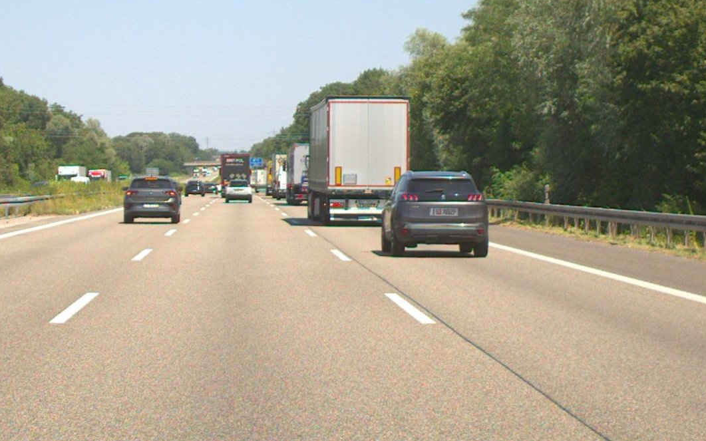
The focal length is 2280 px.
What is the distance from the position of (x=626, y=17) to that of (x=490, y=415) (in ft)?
187

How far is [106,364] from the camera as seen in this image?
1785 cm

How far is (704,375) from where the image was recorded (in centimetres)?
1774

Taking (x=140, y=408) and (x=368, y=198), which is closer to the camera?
(x=140, y=408)

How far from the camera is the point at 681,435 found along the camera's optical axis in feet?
44.6

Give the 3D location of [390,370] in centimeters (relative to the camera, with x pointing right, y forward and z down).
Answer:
(29, 1769, 115)

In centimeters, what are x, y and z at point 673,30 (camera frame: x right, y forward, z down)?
(897, 6412, -527)

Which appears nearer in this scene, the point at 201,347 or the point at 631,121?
the point at 201,347

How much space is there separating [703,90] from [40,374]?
4828 cm

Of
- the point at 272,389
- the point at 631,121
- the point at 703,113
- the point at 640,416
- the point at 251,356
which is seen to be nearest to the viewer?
the point at 640,416

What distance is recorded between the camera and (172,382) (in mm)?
16540

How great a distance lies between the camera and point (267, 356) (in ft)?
61.7

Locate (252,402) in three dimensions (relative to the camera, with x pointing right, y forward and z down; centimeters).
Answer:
(-67, 1521, 121)

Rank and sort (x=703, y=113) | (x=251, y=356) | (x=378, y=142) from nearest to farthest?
(x=251, y=356), (x=703, y=113), (x=378, y=142)

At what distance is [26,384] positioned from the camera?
641 inches

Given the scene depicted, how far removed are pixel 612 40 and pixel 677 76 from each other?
18.0 feet

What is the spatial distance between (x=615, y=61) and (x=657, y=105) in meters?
5.68

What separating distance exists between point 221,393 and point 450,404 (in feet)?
5.54

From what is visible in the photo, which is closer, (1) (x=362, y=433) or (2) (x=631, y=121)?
(1) (x=362, y=433)

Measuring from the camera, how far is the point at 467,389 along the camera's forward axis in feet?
53.1

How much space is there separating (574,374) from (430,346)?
2810 millimetres

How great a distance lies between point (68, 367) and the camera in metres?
17.7

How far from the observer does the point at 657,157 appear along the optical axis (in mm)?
70622
